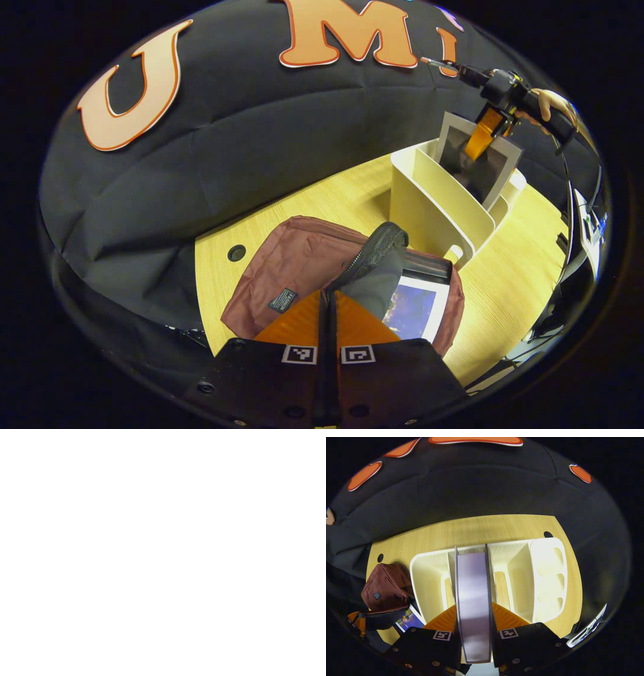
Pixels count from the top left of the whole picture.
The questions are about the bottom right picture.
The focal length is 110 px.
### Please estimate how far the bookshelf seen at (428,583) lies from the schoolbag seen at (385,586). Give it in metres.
Approx. 0.187 metres.

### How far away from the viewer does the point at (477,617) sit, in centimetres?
Approx. 10.4 centimetres.

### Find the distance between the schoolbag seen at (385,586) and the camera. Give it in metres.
Approx. 0.228 metres.

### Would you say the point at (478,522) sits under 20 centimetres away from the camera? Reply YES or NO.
NO.

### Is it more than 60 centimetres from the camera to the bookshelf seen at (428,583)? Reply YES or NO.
NO.

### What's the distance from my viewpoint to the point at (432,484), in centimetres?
Approx. 16.5 centimetres.

